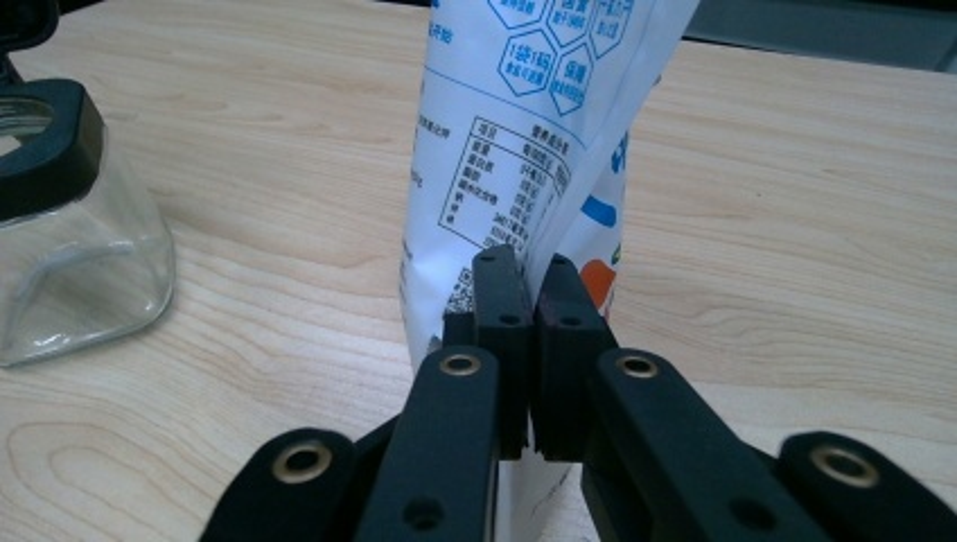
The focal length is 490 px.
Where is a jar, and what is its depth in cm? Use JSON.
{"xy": [62, 285], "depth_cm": 22.0}
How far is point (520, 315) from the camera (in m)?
0.083
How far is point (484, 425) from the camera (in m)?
0.060
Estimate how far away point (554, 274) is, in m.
0.099
